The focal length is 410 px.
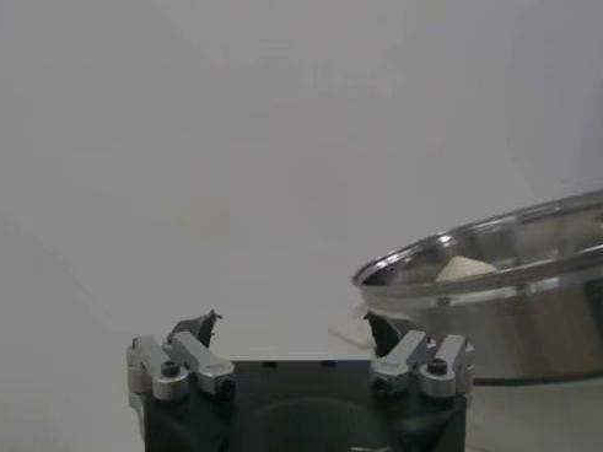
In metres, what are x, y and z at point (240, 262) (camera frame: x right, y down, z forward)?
(-0.098, 0.057, 0.637)

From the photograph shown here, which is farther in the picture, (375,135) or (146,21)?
(375,135)

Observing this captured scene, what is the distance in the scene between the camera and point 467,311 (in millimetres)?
270

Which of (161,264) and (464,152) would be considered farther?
(464,152)

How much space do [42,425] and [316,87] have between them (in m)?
0.67

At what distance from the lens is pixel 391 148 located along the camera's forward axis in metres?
0.74

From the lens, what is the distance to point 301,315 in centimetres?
66.2

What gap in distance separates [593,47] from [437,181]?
0.49 m

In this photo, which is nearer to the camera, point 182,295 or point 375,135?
point 182,295

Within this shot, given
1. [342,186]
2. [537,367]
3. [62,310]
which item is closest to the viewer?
[537,367]

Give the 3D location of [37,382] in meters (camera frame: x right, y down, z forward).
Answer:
(-0.376, 0.223, 0.541)

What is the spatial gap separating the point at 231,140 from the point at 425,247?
339mm

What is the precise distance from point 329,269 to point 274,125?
25.4 cm

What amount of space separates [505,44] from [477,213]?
0.34 m

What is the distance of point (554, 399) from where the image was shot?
256mm

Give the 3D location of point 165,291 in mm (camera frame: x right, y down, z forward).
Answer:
(-207, 100, 599)

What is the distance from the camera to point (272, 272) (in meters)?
0.65

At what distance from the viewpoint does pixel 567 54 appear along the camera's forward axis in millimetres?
877

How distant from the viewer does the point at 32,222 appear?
54.8 centimetres

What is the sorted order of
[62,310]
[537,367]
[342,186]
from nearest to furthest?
1. [537,367]
2. [62,310]
3. [342,186]

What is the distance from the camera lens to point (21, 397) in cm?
53.4

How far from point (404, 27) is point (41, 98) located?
24.66 inches

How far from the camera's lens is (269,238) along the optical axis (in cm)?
65.3
